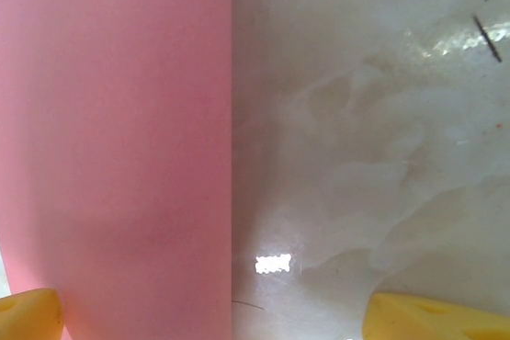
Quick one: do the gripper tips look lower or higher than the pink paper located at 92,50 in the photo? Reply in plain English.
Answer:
In the photo, the gripper tips appear lower than the pink paper located at 92,50.
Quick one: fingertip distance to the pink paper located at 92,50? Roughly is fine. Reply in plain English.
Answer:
About 7 cm straight-line.
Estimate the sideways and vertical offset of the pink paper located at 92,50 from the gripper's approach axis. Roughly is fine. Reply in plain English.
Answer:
Shift 3 cm to the left and 6 cm up.
